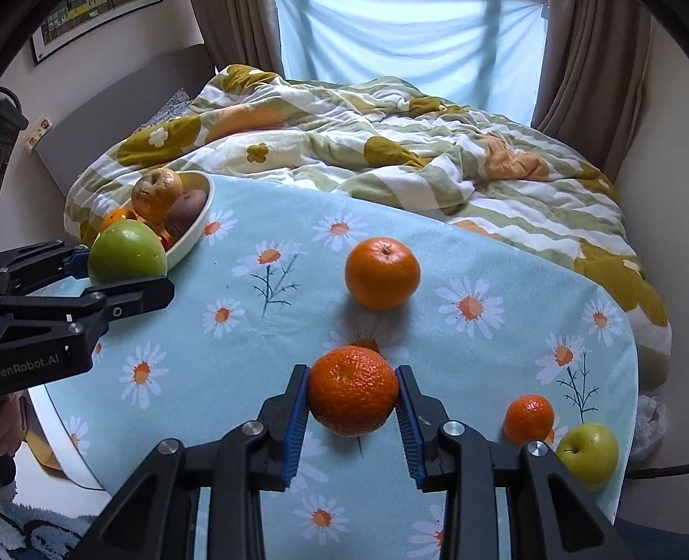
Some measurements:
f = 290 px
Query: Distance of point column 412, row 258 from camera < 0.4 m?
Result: Yes.
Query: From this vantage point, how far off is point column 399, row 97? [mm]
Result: 901 mm.
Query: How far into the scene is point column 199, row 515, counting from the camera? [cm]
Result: 13.3 cm.
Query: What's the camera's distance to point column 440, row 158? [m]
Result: 0.581 m.
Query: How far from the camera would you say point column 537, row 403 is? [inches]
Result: 5.6 in.
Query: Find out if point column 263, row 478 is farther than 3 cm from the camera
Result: Yes.
